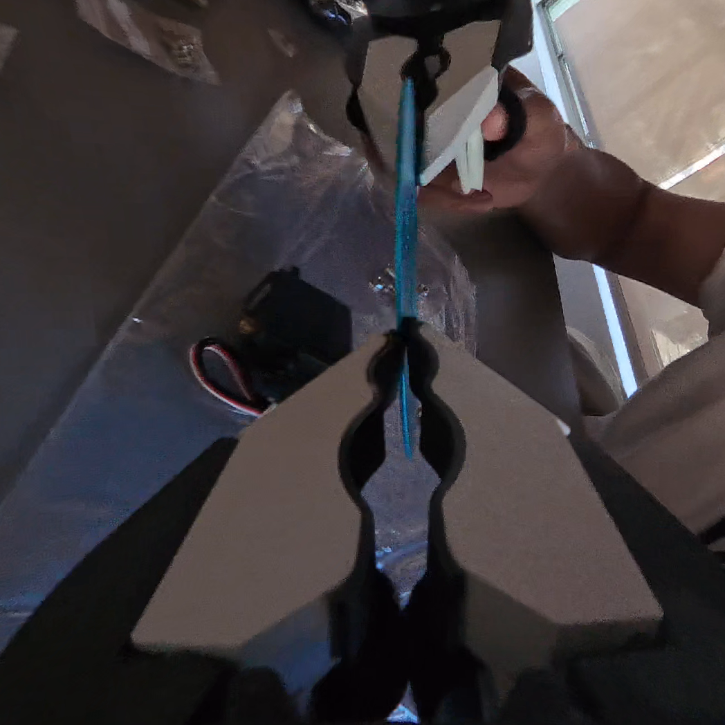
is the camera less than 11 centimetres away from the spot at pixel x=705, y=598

yes

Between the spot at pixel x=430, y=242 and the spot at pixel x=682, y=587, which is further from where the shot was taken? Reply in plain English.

The spot at pixel x=430, y=242 is the more distant one.

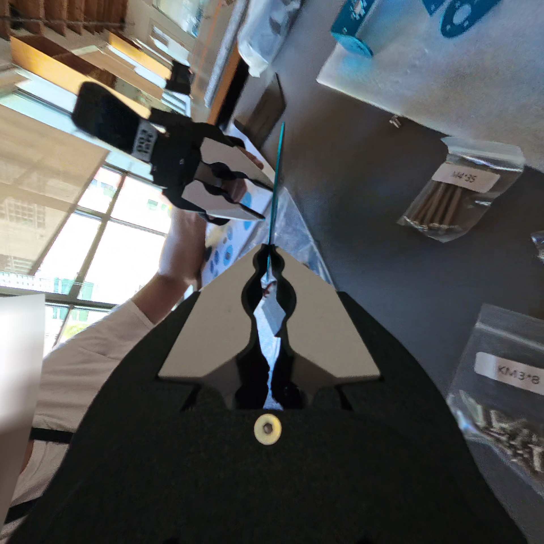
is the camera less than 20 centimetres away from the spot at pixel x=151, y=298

no

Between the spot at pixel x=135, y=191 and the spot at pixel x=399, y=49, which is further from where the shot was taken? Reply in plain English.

The spot at pixel x=135, y=191 is the more distant one.

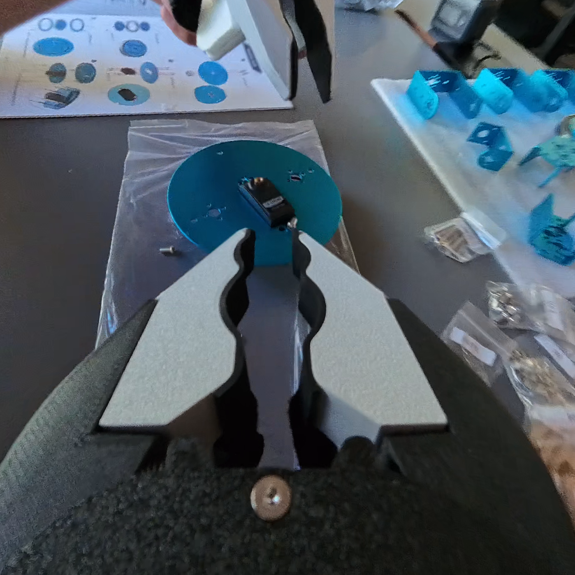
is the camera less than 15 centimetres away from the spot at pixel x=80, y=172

no

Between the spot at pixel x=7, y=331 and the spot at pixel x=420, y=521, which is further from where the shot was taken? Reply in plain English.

The spot at pixel x=7, y=331 is the more distant one.

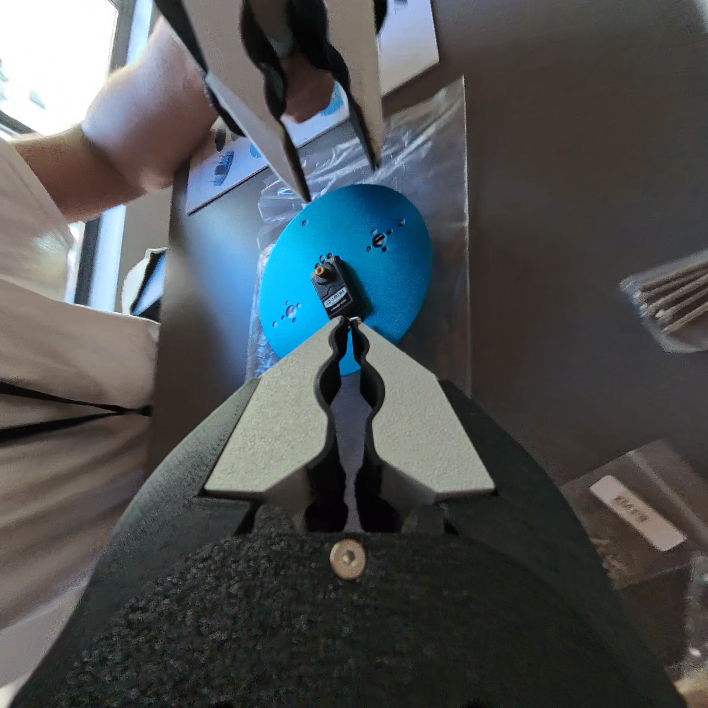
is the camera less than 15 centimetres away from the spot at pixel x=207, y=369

no

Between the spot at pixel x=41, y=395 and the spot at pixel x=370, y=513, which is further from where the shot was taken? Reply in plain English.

The spot at pixel x=41, y=395 is the more distant one.

